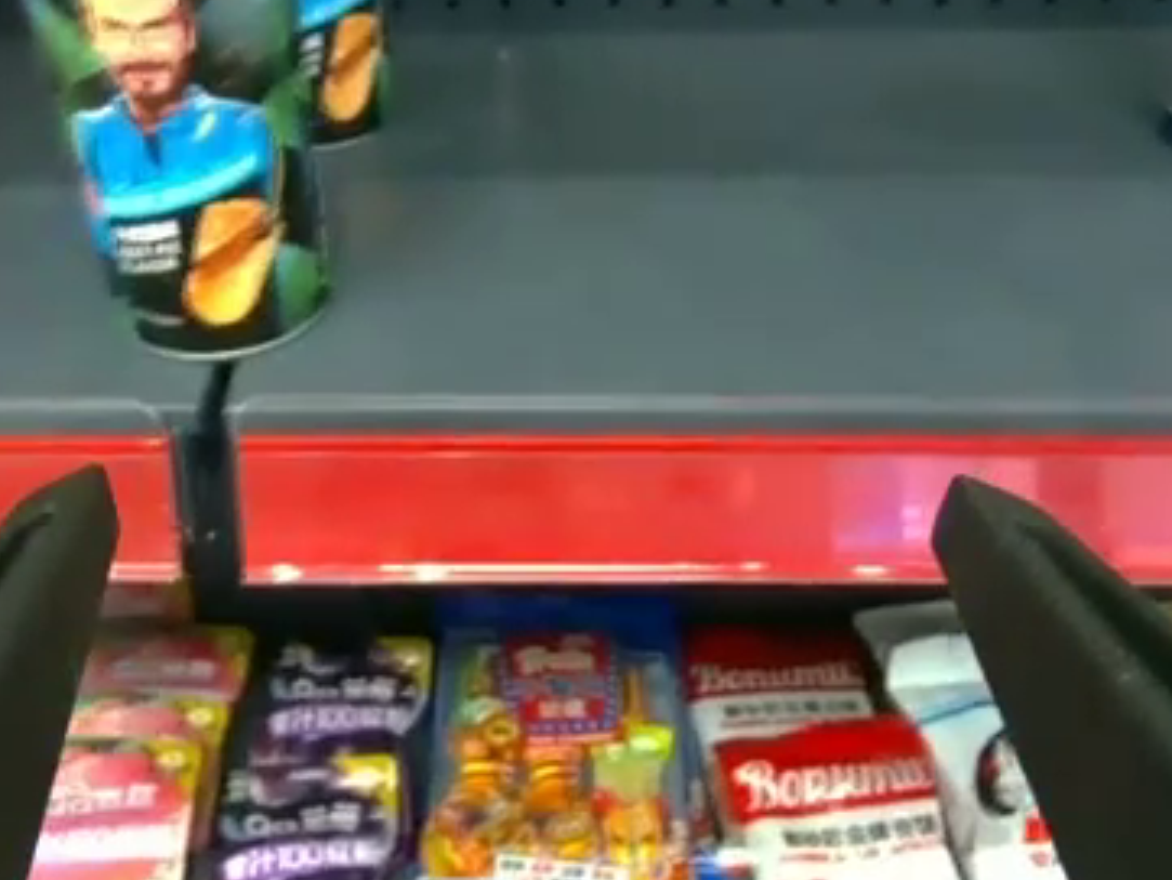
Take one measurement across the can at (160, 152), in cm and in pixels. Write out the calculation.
Actual size ≈ 5.8 cm
Edges: (80, 161), (306, 137)
Size in the image = √((306 - 80)² + (161 - 137)²) = 227 px
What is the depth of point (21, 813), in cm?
9.8
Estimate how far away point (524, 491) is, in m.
0.284
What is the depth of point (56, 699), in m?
0.108
